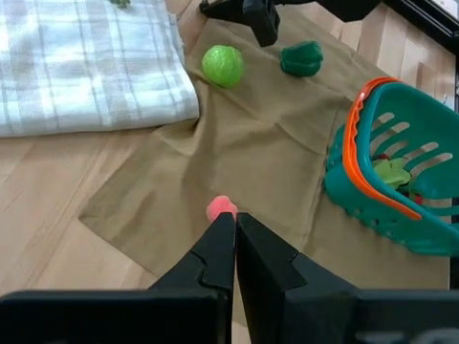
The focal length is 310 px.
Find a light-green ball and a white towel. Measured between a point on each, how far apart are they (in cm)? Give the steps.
Light-green ball: pixel (223, 60), depth: about 35.8 cm
White towel: pixel (28, 67), depth: about 29.2 cm
Gap across the image: about 19.0 cm
Depth gap = 35.8 - 29.2 = 6.6 cm
Total distance = sqrt(gap across the image^2 + depth gap^2) = sqrt(19.0^2 + 6.6^2) = 20.1 cm
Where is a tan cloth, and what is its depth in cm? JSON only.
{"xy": [249, 154], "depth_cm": 37.3}
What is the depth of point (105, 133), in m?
0.320
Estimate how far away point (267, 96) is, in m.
0.412
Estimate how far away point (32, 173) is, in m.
0.284
